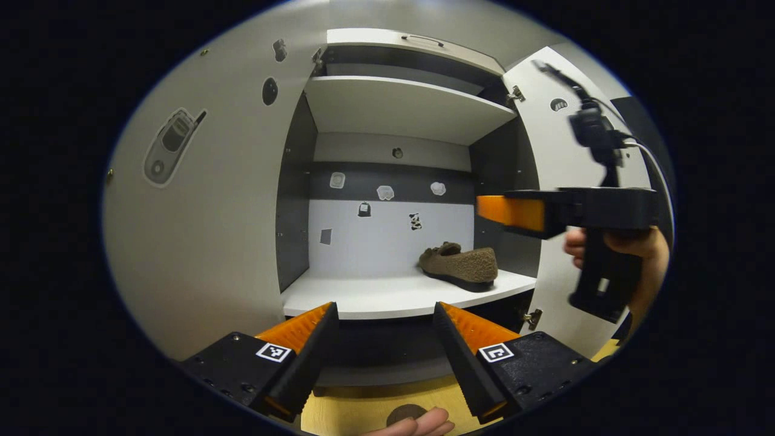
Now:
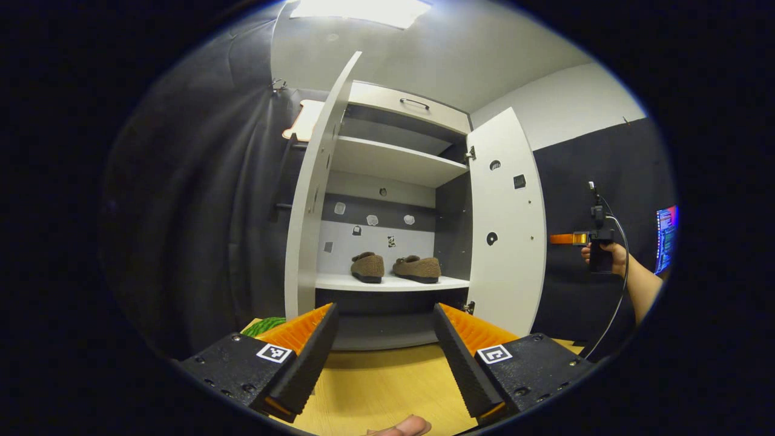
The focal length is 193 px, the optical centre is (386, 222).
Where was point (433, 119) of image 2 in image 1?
[451, 54]
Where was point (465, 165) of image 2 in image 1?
[510, 108]
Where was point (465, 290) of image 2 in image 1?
[528, 294]
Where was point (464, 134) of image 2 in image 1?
[497, 74]
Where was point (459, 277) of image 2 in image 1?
[517, 271]
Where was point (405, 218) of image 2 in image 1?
[433, 186]
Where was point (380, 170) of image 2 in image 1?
[389, 122]
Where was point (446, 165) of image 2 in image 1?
[481, 105]
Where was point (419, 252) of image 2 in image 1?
[457, 237]
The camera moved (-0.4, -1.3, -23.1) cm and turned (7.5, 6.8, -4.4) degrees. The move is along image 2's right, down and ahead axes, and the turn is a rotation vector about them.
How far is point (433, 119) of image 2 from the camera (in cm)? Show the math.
In image 1: (451, 54)
Lens distortion: too large to triangulate
Depth by eye ~ 59.7 cm
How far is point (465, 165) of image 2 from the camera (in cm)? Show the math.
In image 1: (510, 108)
Lens distortion: too large to triangulate
Depth by eye ~ 63.2 cm
